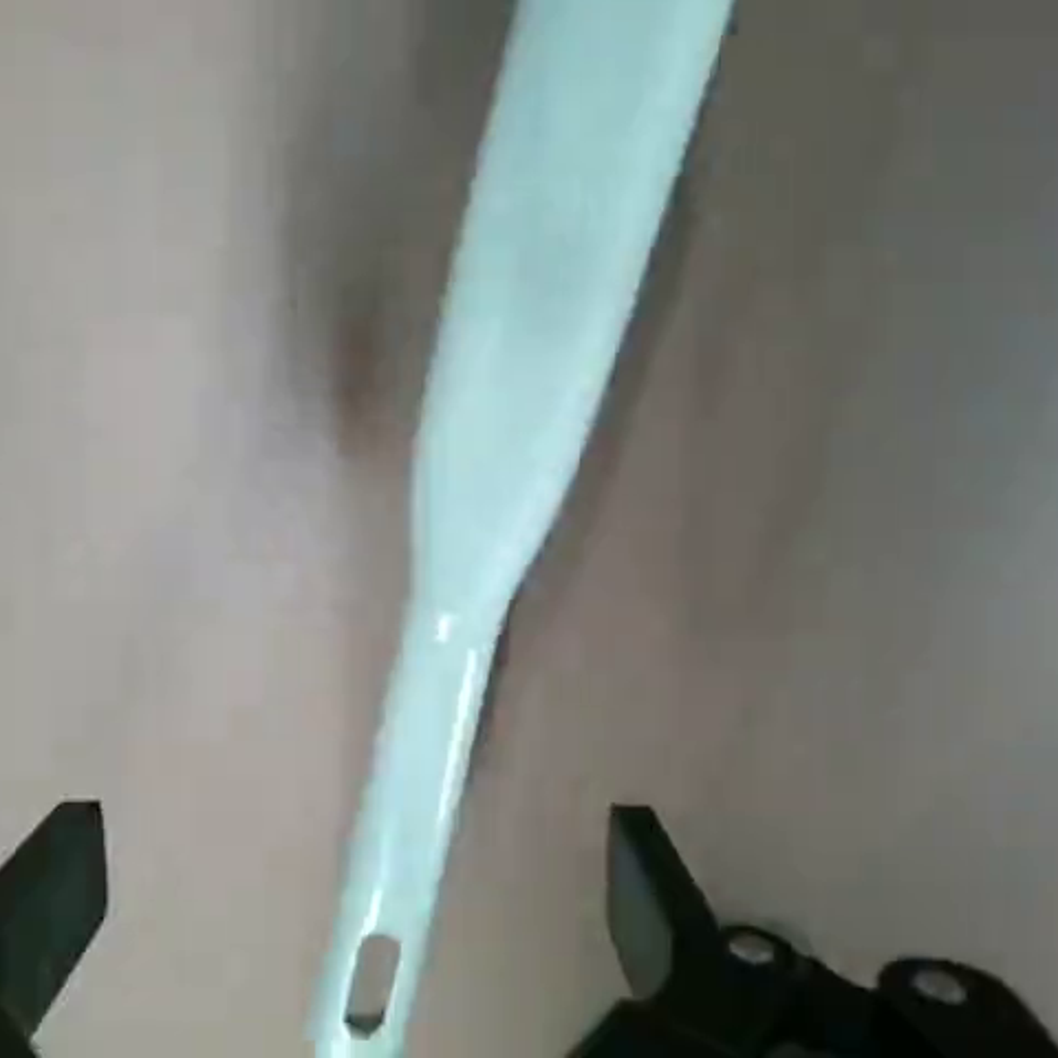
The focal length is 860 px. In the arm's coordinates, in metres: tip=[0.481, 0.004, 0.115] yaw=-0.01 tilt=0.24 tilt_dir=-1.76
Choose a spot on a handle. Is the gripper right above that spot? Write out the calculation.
Handle: at (450, 662)
Spot straight below the gripper: (390, 646)
Offset right in the picture ≈ 0.016 m
Offset up in the picture ≈ 0.000 m
Picture right, in the arm's axes = (cos(yaw), sin(yaw)) = (cos(-0.01), sin(-0.01)) = (1.000, -0.010)
Picture up, in the arm's axes = (-sin(yaw), cos(yaw)) = (0.010, 1.000)
Move = offset right × picture right + offset up × picture up = 0.016 × (1.000, -0.010) + 0.000 × (0.010, 1.000) = (0.016, 0.000) m
New position = tip + move = (0.481, 0.004) + (0.016, 0.000) = (0.497, 0.004) m
Length of the move = √(0.016² + 0.000²) = 0.016 m
Lined up (within 0.02 m)? 0.016 < 0.02, so yes
